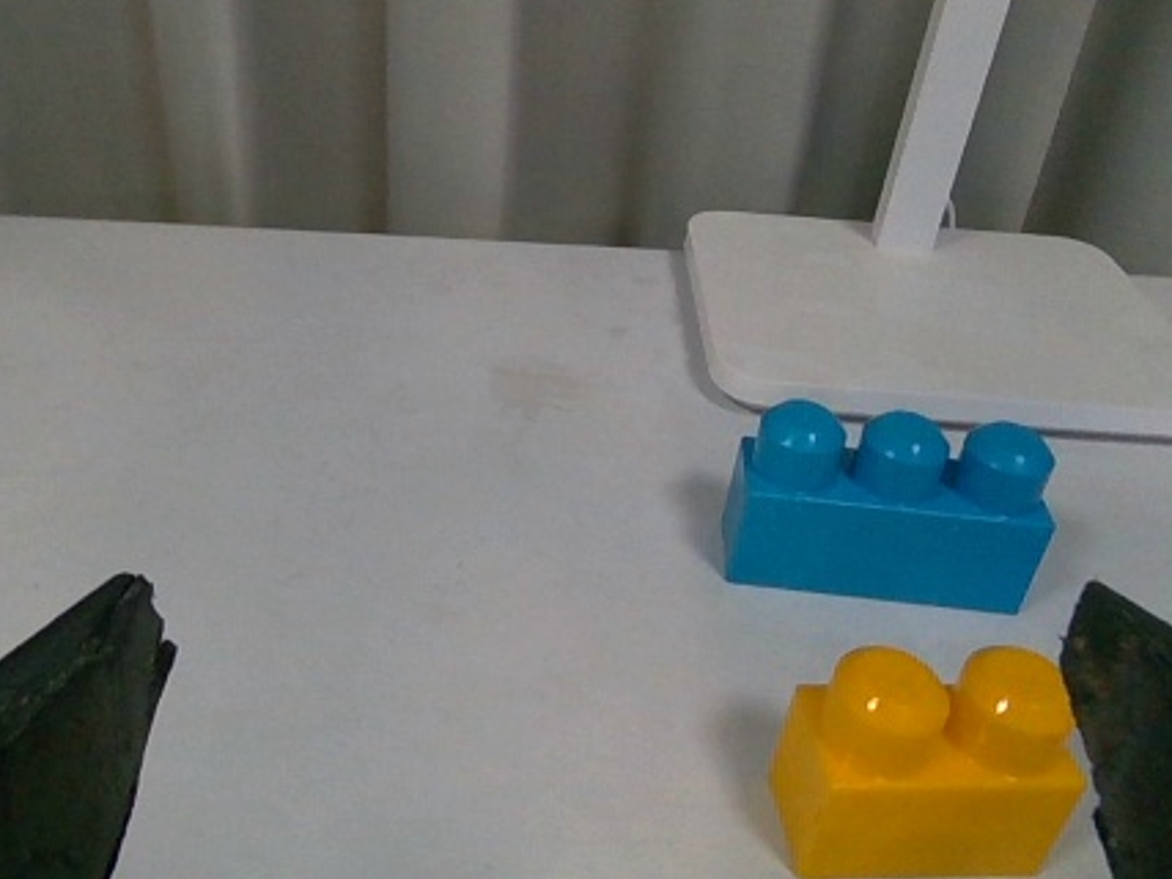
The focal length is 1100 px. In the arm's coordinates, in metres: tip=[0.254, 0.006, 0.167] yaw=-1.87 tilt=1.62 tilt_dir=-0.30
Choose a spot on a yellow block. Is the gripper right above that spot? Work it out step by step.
Yellow block: pixel (904, 775)
Going straight down, the gripper lands: below the picture
Offset right in the picture ≈ 0.087 m
Offset up in the picture ≈ 0.103 m
Picture right, in the arm's axes = (cos(yaw), sin(yaw)) = (cos(-1.87), sin(-1.87)) = (-0.295, -0.956)
Picture up, in the arm's axes = (-sin(yaw), cos(yaw)) = (0.956, -0.295)
Move = offset right × picture right + offset up × picture up = 0.087 × (-0.295, -0.956) + 0.103 × (0.956, -0.295) = (0.073, -0.114) m
Goal = tip + move = (0.254, 0.006) + (0.073, -0.114) = (0.327, -0.108) m
Distance to move = √(0.073² + (-0.114)²) = 0.135 m
Lined up (within 0.02 m)? 0.135 ≥ 0.02, so no
